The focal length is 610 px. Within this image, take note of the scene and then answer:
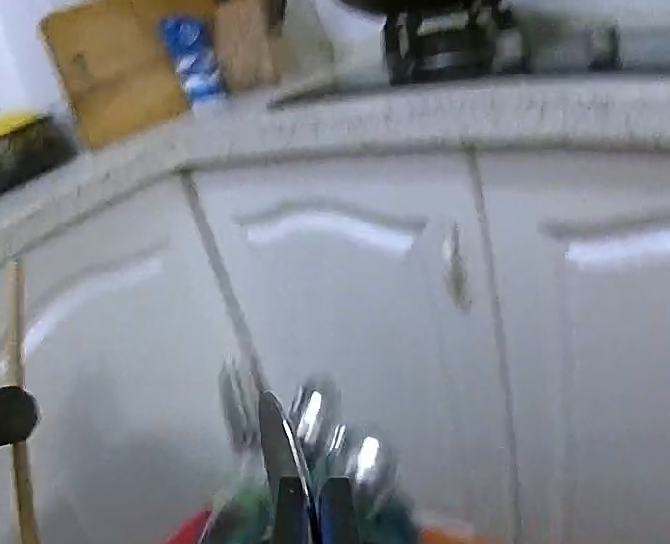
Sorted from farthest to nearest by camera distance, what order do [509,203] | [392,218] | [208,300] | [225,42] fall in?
[225,42]
[208,300]
[392,218]
[509,203]

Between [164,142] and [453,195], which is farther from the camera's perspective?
[164,142]

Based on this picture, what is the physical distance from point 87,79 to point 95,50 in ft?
0.195

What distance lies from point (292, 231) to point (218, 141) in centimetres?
15.1

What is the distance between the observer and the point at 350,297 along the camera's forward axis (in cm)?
77.4

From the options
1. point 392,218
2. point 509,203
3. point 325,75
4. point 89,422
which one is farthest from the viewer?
point 325,75

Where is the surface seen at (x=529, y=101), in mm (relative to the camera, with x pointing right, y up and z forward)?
(165, 148, 485)

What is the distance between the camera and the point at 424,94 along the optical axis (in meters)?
0.570

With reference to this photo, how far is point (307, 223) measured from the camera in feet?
2.488

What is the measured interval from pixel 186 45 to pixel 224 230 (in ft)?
1.488

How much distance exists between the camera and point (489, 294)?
0.637 meters

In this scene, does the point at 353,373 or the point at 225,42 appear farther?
the point at 225,42

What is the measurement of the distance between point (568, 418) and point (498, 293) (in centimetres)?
16.9

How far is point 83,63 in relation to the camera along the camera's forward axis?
98.9 cm

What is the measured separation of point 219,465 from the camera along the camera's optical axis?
95.4cm

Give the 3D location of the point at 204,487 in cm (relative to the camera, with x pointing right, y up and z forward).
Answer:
(-21.3, -35.2, 93.2)

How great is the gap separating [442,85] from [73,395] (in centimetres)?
59.6

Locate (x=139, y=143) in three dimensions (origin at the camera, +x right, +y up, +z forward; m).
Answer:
(-0.307, 0.211, 0.919)

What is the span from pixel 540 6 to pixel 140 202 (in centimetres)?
75.9

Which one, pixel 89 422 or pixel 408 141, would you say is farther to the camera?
pixel 89 422

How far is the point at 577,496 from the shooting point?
684 mm

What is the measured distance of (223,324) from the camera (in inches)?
36.99

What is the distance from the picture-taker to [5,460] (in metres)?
0.663
